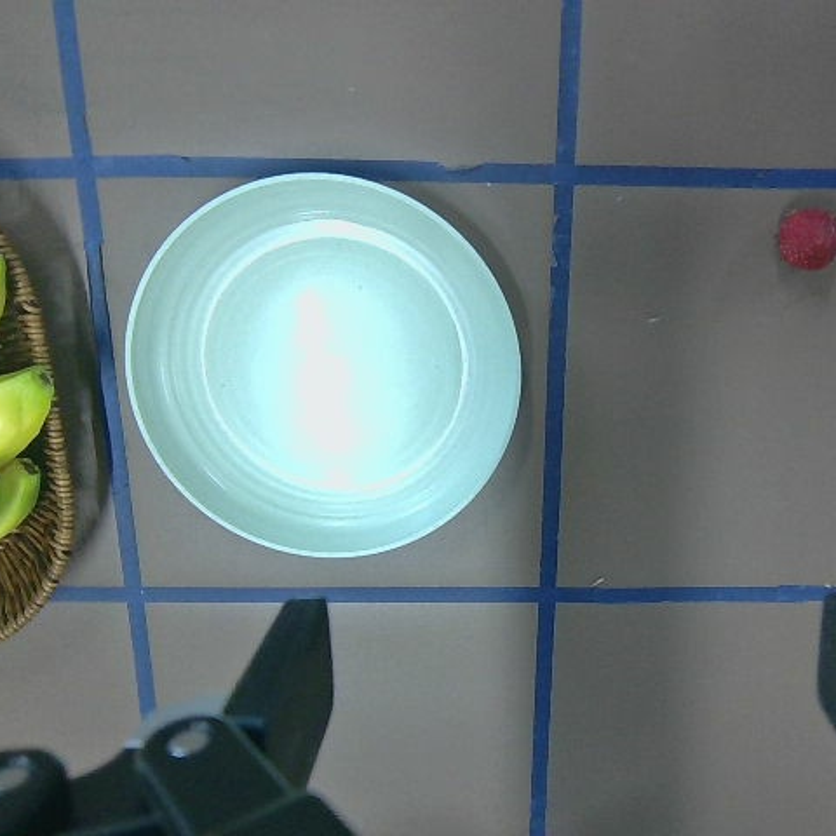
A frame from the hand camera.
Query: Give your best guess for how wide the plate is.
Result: 7.7 in
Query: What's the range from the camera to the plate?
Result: 16.6 in
